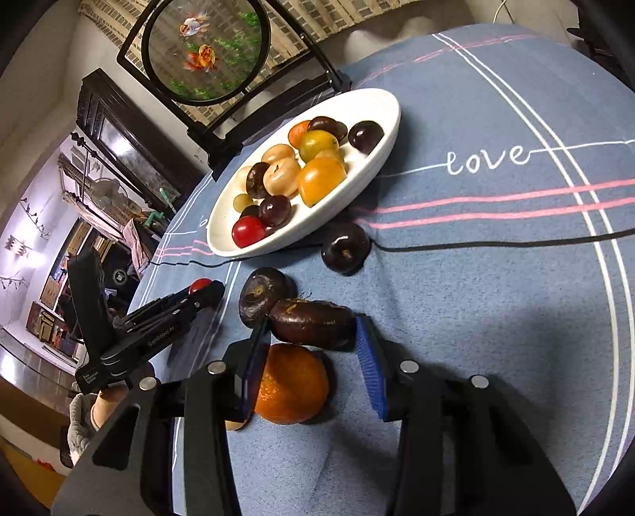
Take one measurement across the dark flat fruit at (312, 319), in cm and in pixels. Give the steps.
Actual size ≈ 2.4 cm
Edges: (310, 346), (314, 300)
Apparent size = √((314 - 310)² + (346 - 300)²) = 46 px
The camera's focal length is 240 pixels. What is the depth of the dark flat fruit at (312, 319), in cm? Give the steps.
Depth = focal length × actual size / apparent size = 240 × 2.4 / 46 = 12.5 cm
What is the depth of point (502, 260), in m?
0.096
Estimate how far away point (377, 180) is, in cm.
18.9
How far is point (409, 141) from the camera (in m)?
0.188
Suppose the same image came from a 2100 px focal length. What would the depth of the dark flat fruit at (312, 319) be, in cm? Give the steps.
Depth = focal length × actual size / apparent size = 2100 × 2.4 / 46 = 109.6 cm
